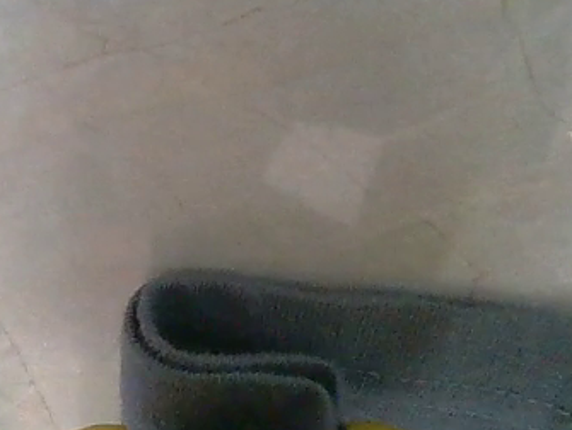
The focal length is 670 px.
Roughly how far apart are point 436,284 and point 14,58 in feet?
0.19

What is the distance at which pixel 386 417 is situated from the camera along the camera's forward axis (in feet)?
0.34

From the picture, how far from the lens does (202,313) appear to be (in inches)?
3.68

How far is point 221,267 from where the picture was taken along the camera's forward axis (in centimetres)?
9.1

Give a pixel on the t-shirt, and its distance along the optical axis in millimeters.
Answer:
(227, 388), 84 millimeters

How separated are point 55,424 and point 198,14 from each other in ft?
0.28

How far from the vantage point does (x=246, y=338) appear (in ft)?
0.31

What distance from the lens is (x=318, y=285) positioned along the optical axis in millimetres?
91

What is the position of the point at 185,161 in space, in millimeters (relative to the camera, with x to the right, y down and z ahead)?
(-12, -6, 80)

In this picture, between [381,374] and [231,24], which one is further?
[381,374]

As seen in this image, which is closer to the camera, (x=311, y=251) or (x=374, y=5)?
(x=374, y=5)

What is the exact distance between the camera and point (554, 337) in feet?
0.30

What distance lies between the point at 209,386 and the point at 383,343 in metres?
0.03

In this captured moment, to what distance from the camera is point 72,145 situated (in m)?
0.08

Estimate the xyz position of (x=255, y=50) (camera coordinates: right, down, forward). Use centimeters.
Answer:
(-0.3, -1.7, 7.0)

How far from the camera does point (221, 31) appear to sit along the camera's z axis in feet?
0.23
